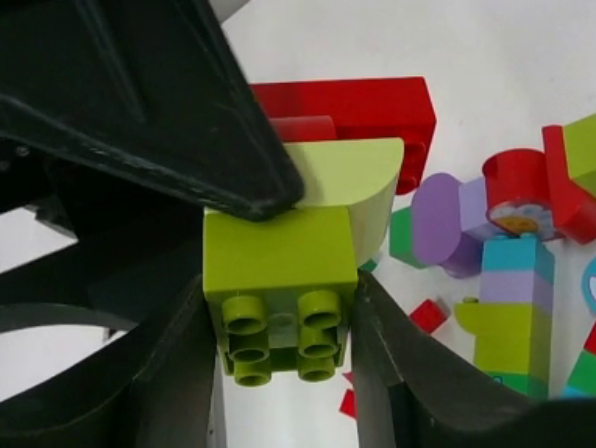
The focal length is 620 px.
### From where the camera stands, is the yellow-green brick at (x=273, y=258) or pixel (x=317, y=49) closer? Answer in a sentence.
Between the yellow-green brick at (x=273, y=258) and pixel (x=317, y=49), the lens is nearest to the yellow-green brick at (x=273, y=258).

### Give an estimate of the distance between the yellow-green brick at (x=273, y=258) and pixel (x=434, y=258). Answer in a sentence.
The straight-line distance between the yellow-green brick at (x=273, y=258) and pixel (x=434, y=258) is 26.1 centimeters.

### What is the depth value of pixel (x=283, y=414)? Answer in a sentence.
Looking through the camera, pixel (x=283, y=414) is about 45.4 centimeters away.

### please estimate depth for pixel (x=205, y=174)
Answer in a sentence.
The estimated depth of pixel (x=205, y=174) from the camera is 12.5 centimeters.

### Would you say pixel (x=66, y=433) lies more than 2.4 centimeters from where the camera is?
Yes.

